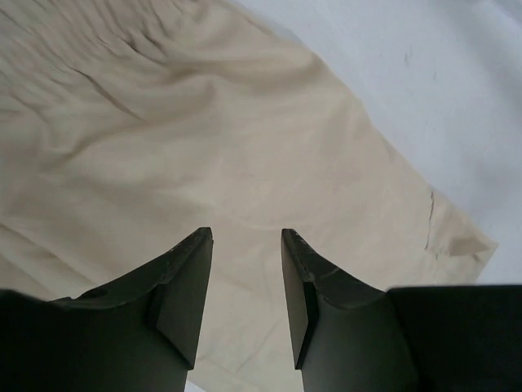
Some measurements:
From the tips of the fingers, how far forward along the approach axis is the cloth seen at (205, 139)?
Still 0.091 m.
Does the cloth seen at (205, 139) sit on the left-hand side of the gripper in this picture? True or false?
true
